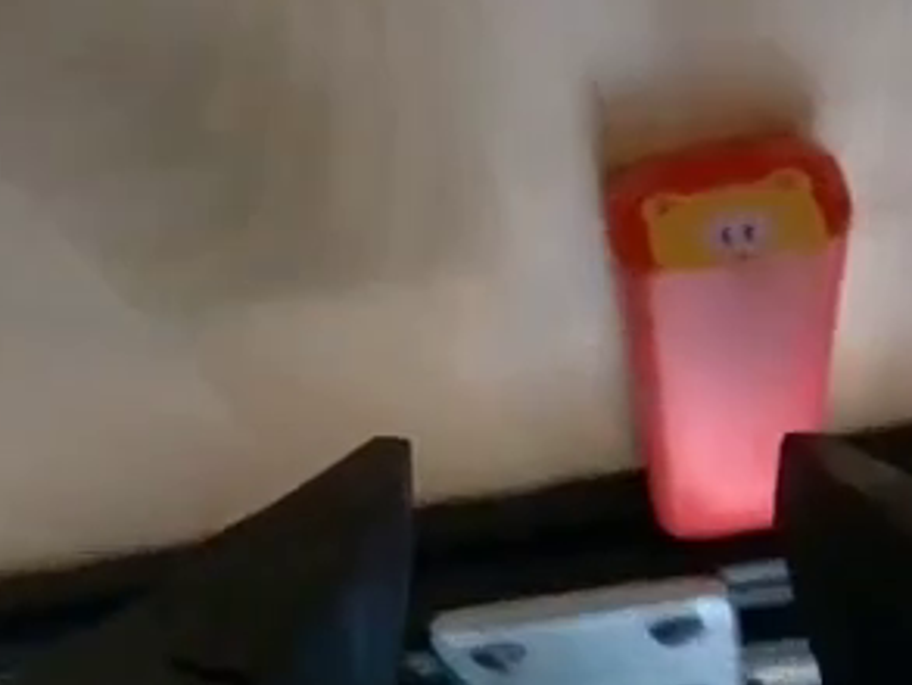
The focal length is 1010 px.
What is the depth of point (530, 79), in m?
0.096
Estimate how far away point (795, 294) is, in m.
0.104
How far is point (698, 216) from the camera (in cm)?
9.9
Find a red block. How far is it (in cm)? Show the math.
Pixel: (723, 340)
Edge pixels: (628, 344), (835, 316)
Size in the image = sqrt((835 - 628)^2 + (344 - 316)^2) = 209 px
Physical size: about 2.2 cm
Distance from the camera = focal length * physical size / size in the image = 1010 * 2.2 / 209 = 10.6 cm
